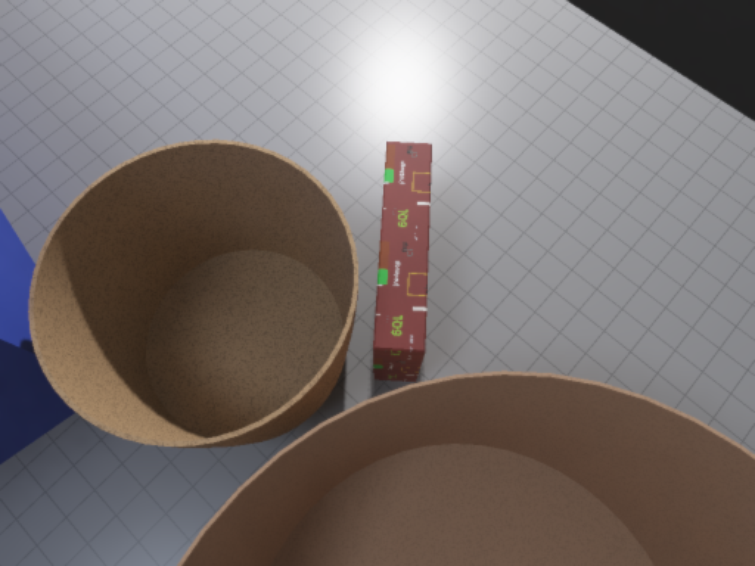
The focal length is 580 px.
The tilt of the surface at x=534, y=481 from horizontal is 0°.
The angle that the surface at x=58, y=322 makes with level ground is 86°.
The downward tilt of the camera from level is 69°.
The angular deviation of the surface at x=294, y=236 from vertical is 7°.
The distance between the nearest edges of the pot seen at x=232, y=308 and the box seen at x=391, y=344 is 1 centimeter.
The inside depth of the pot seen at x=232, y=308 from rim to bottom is 10 centimeters.
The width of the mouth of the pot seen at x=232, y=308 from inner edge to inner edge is 13 centimeters.
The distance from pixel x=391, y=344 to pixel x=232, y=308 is 12 centimeters.
